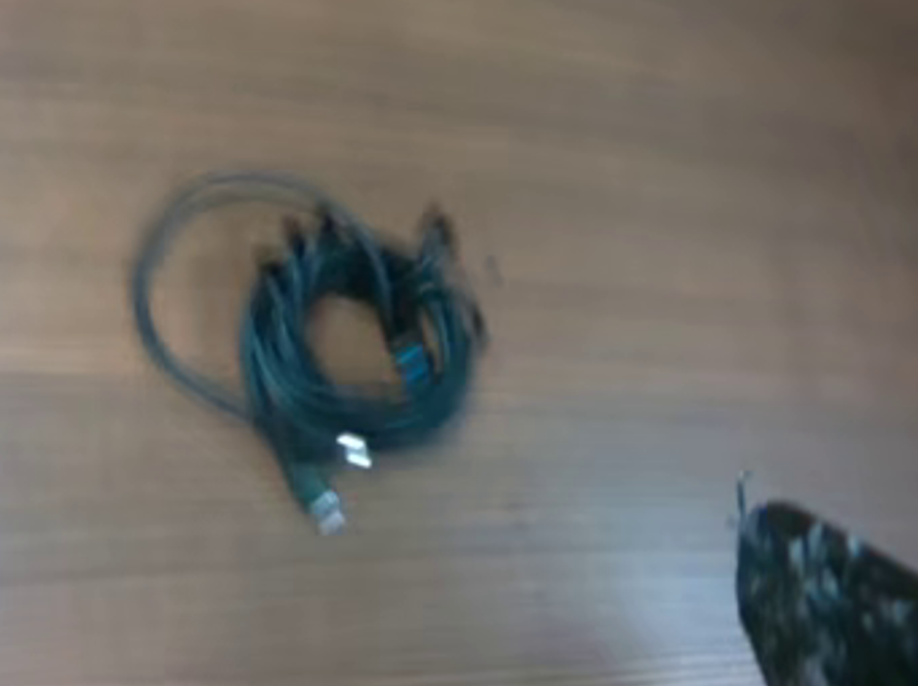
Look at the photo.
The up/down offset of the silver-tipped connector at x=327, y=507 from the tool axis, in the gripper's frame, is 20.4 centimetres down.
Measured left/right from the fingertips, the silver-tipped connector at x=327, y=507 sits 0.5 centimetres to the left.
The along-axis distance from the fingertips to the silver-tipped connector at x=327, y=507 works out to 21.5 centimetres.
